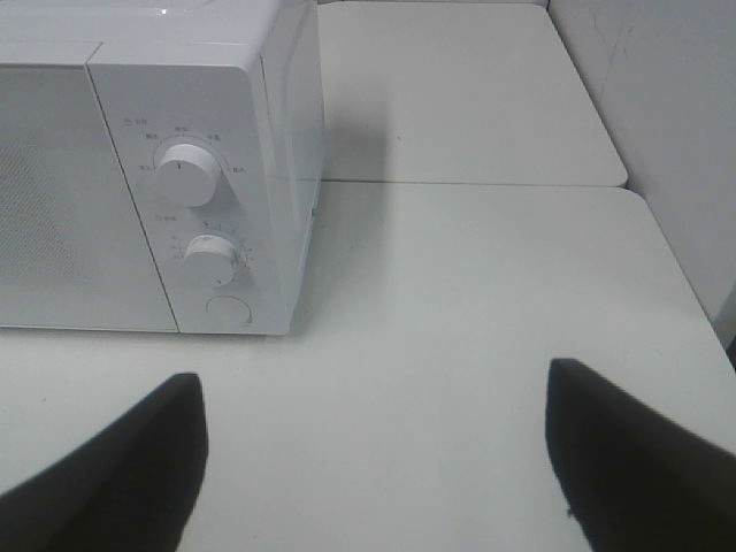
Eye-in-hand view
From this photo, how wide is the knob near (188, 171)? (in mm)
35 millimetres
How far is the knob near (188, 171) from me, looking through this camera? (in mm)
342 millimetres
